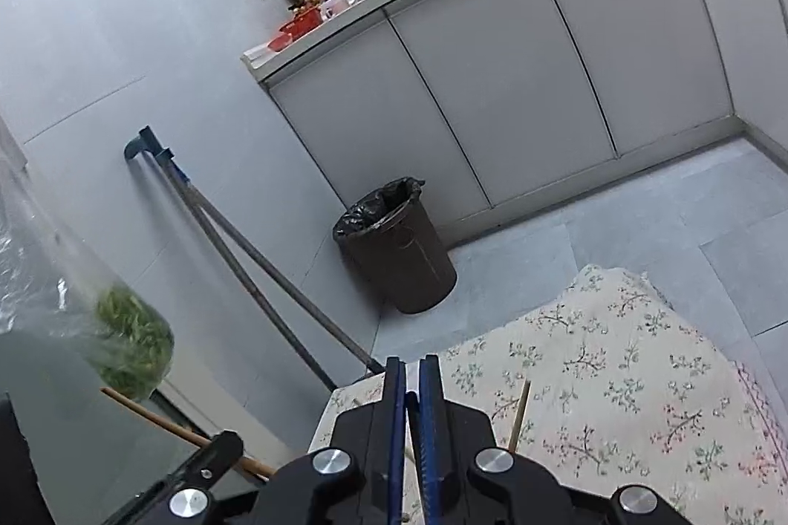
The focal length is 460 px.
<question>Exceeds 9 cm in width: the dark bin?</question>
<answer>Yes</answer>
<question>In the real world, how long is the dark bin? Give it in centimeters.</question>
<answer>36.2</answer>
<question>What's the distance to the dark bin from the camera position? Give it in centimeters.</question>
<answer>112.1</answer>
